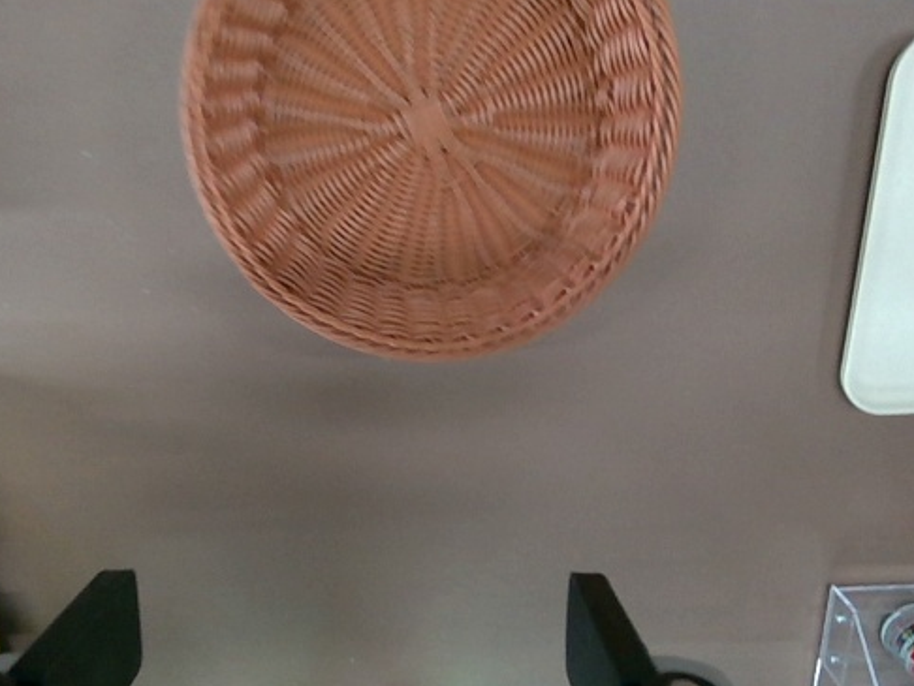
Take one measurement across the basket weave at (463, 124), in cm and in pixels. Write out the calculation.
Actual size ~ 29.0 cm
Opposite edges: (183, 124), (677, 124)
Size in the image = 677 - 183 = 494 px
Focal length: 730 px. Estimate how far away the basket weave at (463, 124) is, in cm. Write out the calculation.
Depth = focal length * actual size / size in the image = 730 * 29.0 / 494 = 42.9 cm
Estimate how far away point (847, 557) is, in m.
0.59
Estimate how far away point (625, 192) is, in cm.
45.2
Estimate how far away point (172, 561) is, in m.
0.60
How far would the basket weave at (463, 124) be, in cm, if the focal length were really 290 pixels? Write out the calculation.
Depth = focal length * actual size / size in the image = 290 * 29.0 / 494 = 17.0 cm
